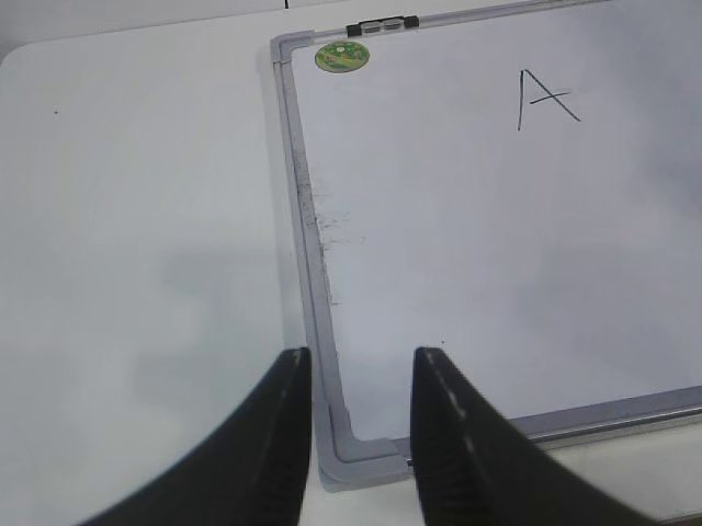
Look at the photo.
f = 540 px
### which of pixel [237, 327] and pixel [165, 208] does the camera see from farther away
Pixel [165, 208]

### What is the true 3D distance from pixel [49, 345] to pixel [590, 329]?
~35 cm

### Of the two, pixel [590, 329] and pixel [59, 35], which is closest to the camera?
Pixel [590, 329]

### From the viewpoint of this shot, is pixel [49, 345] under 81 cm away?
Yes

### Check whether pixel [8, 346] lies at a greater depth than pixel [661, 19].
No

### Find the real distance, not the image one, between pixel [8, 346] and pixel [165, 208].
~14 cm

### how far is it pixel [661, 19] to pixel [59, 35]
~64 cm

